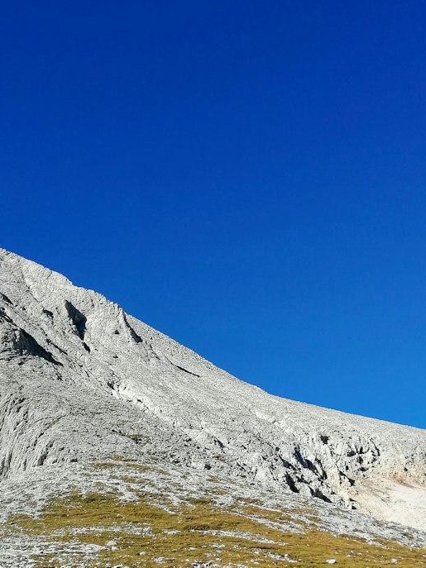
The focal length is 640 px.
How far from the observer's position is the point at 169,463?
2892 inches

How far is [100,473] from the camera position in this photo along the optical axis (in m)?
64.2

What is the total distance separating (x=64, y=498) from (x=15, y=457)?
65.6ft

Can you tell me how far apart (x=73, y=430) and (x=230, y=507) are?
23.5 m

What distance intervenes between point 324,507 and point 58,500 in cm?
2885

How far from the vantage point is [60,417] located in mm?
78348

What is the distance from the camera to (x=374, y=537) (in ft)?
194

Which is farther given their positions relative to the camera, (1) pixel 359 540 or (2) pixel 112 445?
(2) pixel 112 445

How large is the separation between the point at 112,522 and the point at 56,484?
1093 centimetres

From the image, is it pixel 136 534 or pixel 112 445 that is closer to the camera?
pixel 136 534

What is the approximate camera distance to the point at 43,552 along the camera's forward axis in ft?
153

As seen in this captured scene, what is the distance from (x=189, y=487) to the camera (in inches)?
2545

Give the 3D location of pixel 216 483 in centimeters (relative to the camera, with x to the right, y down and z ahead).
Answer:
(28, 2190, 6842)

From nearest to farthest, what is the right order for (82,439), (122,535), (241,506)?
(122,535) → (241,506) → (82,439)

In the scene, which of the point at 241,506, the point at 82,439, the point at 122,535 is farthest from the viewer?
the point at 82,439

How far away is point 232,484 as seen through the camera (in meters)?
70.7

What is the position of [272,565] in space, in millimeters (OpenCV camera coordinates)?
(4188, 20408, 45592)

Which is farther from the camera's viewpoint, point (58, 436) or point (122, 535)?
point (58, 436)

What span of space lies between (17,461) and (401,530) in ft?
140

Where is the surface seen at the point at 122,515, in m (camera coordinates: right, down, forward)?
(-7.82, 20.21, 54.17)

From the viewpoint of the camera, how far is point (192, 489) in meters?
64.0

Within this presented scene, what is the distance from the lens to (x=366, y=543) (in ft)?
184

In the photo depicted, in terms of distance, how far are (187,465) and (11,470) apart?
68.0 ft
